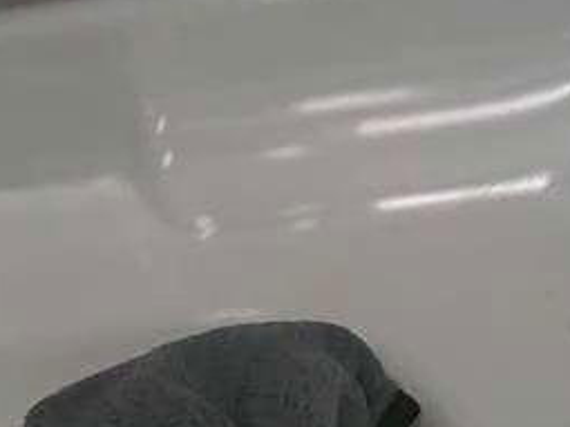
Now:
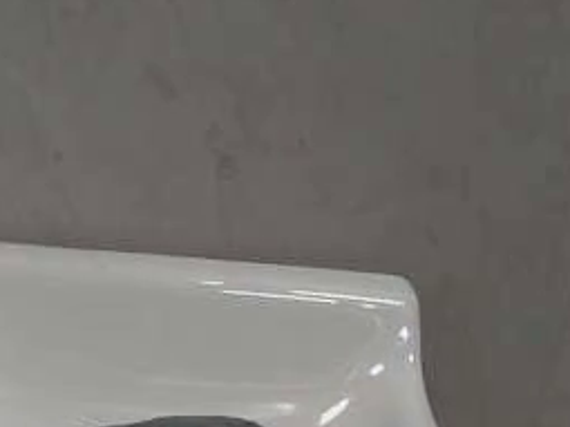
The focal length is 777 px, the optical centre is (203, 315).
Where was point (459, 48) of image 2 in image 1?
out of view
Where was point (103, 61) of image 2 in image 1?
out of view
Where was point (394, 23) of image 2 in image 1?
out of view
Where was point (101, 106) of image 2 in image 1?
out of view
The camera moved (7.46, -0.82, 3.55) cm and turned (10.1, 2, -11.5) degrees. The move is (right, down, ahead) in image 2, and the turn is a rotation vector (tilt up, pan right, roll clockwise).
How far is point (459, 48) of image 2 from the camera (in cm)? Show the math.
In image 1: out of view, so can't triangulate
Estimated depth ≈ 29.6 cm
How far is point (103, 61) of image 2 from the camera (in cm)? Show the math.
In image 1: out of view, so can't triangulate
Estimated depth ≈ 29.6 cm
